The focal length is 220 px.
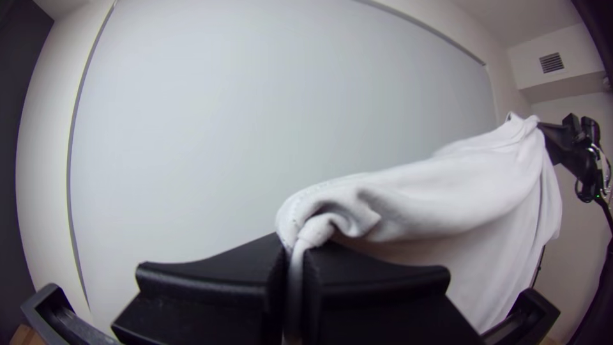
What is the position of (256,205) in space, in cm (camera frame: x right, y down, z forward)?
(-9.3, 7.9, 56.2)

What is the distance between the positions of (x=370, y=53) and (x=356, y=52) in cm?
5.1

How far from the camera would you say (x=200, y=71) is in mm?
535

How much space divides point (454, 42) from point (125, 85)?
1.306m

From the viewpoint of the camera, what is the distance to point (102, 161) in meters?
0.488

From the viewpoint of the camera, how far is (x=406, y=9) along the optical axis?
603mm

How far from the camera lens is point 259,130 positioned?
1.843 feet

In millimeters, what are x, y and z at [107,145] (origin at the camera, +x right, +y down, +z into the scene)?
(-560, -87, 491)

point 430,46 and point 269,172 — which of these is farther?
point 430,46

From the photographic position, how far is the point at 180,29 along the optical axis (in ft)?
1.701

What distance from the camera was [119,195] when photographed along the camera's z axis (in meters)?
0.498

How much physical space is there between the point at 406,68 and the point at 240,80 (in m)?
0.549

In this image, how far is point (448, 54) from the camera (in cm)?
65.6

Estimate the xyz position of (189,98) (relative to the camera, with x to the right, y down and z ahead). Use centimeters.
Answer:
(-28.0, -21.0, 53.2)

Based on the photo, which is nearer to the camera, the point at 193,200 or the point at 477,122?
the point at 193,200

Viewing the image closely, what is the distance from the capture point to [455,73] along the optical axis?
2.166ft

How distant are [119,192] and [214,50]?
49.8 cm

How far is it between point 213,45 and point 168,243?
579mm

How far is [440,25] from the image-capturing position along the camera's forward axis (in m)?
0.625

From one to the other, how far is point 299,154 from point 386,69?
407mm

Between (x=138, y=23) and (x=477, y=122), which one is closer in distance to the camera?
(x=138, y=23)
